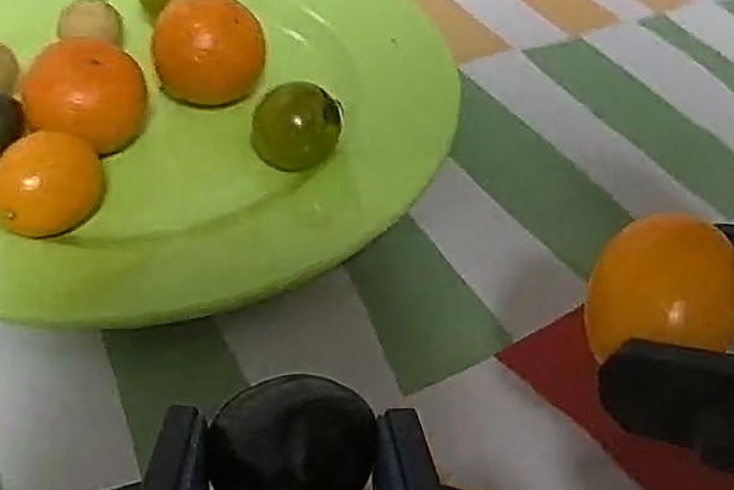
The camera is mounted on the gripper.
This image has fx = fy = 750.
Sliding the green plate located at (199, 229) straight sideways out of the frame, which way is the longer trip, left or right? right
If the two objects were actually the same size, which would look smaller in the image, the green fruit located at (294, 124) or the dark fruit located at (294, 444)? the green fruit
